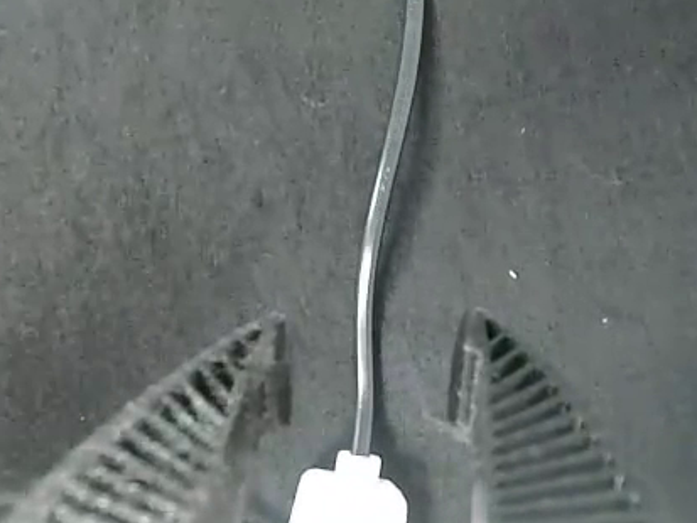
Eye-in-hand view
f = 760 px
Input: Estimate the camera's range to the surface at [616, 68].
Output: About 19.4 centimetres.
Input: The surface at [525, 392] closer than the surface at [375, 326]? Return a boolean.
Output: True
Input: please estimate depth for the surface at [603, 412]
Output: About 20.7 centimetres.
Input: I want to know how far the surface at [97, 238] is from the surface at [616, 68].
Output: About 14.7 centimetres.
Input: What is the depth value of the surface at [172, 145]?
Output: About 21.0 centimetres.
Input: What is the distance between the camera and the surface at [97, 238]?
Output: About 21.6 centimetres.
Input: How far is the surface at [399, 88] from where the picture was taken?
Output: About 20.0 centimetres.
